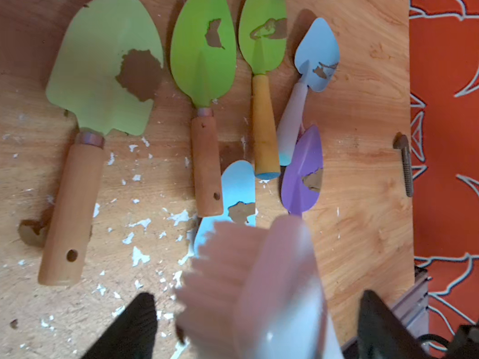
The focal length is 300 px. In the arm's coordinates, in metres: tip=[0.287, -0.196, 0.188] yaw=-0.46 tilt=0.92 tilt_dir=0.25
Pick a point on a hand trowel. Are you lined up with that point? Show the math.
Hand trowel: at (107, 73)
Spot straight below the gripper: (83, 227)
Gap right in the image: about 0.012 m
Gap up in the image: about 0.105 m
Image right, in the arm's axes = (cos(yaw), sin(yaw)) = (cos(-0.46), sin(-0.46)) = (0.896, -0.444)
Image up, in the arm's axes = (-sin(yaw), cos(yaw)) = (0.444, 0.896)
Move = gap right * image right + gap up * image up = 0.012 * (0.896, -0.444) + 0.105 * (0.444, 0.896) = (0.057, 0.089) m
Goal = tip + move = (0.287, -0.196) + (0.057, 0.089) = (0.344, -0.107) m
Length of the move = sqrt(0.057^2 + 0.089^2) = 0.106 m
Lined up (within 0.02 m)? 0.106 >= 0.02, so no
